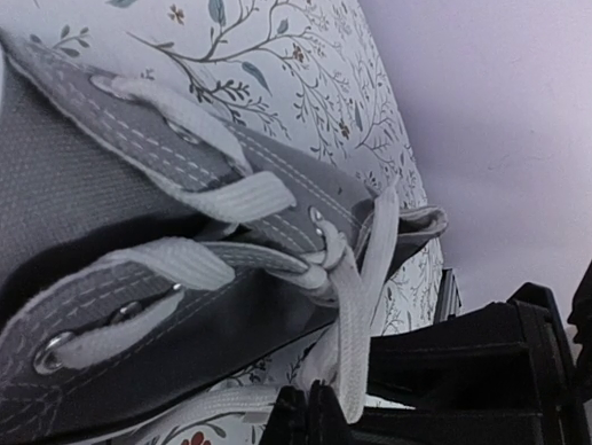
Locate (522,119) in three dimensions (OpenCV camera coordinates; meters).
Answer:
(0.341, -0.151, 0.505)

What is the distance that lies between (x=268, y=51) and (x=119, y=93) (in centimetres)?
18.1

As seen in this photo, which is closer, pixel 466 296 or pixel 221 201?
pixel 221 201

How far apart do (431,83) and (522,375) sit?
506 millimetres

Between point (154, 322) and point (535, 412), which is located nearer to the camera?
point (154, 322)

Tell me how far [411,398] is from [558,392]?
59 mm

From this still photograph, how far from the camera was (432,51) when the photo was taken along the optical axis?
0.514 meters

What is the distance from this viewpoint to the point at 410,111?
0.557 metres

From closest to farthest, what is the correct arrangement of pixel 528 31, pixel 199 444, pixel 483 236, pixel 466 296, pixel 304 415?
pixel 304 415 < pixel 199 444 < pixel 528 31 < pixel 483 236 < pixel 466 296

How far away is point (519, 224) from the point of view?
0.574 metres

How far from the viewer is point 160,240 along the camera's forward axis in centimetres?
6.7

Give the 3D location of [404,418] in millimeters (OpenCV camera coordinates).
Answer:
(33, 60, 107)

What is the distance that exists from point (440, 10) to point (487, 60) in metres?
0.101

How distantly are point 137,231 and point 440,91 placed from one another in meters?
0.561

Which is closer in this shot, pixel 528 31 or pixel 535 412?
pixel 535 412

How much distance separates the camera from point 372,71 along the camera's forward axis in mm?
450

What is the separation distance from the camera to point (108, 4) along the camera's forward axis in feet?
0.392

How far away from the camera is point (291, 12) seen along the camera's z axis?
26.9 cm

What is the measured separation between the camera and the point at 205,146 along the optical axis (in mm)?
76

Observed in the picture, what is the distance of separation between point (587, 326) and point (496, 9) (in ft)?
1.718

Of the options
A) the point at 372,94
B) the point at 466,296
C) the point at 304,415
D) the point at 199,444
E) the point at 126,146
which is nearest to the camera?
the point at 126,146

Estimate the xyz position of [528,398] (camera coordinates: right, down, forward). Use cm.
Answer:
(7.9, 6.1, 10.9)

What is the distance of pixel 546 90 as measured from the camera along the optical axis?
47.3 cm
